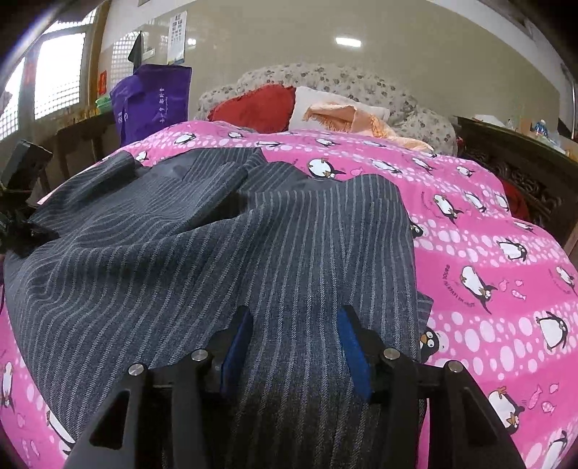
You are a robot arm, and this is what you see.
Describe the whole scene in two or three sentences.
A dark pinstriped piece of fabric or clothing lies loosely across a bed with a bright pink sheet patterned with penguins and pale spots. Red, white and peach fabrics rest near a patterned headboard at the back, and a purple bag stands to the left near a window. Black gripper parts reach in from the bottom and left edges of the photo.

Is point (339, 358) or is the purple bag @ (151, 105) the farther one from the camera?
The purple bag @ (151, 105) is further away.

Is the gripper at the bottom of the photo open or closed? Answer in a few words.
Open, with its fingers apart.

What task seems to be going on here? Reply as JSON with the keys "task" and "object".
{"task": "handling a piece of fabric on a bed, possibly to fold or spread it", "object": "dark pinstriped cloth or garment"}

